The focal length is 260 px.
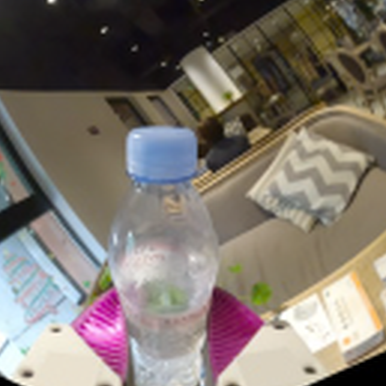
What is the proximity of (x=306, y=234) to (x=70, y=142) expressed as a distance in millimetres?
2088

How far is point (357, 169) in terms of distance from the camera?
1.015m

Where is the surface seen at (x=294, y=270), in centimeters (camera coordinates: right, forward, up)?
(40.8, 95.1, -30.7)

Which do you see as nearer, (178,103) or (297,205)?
(297,205)

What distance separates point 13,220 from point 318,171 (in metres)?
1.728

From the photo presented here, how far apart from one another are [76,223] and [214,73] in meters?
4.264

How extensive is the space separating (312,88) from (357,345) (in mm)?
6296

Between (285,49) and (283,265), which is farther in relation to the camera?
(285,49)

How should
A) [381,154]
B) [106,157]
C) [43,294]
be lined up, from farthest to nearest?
[106,157] → [43,294] → [381,154]

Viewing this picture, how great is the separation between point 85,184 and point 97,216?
1.048 feet

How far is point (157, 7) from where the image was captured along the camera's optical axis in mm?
3043

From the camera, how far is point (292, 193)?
1.153 metres

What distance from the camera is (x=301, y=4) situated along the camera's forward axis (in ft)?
15.231

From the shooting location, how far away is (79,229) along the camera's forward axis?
1790mm

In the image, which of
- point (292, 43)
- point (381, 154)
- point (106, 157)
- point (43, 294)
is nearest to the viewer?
point (381, 154)

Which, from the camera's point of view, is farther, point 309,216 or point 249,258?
point 249,258

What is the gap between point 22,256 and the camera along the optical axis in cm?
128.8

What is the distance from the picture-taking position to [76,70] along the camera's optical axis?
291.1cm

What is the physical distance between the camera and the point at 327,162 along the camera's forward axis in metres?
1.081

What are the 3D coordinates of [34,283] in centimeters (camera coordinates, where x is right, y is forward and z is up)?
(-91.0, 125.9, -53.9)

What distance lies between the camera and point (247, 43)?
5363mm

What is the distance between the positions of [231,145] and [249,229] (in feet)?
2.610

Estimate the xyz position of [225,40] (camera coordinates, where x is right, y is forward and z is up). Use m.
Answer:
(0.835, 5.233, 3.469)
